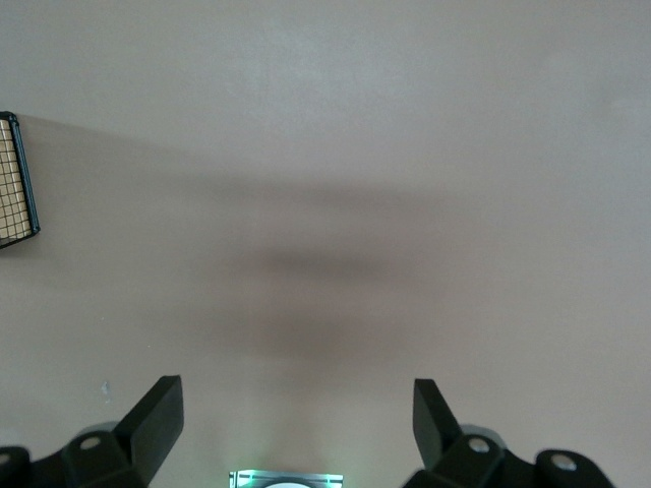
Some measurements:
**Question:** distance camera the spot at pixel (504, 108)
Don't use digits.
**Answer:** fifty centimetres

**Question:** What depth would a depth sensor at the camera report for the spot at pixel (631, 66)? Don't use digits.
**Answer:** forty-nine centimetres

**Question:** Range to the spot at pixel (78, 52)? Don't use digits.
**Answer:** forty-seven centimetres

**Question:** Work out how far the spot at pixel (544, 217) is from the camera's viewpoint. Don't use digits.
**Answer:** fifty-five centimetres

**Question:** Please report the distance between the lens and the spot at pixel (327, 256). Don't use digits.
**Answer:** fifty-six centimetres

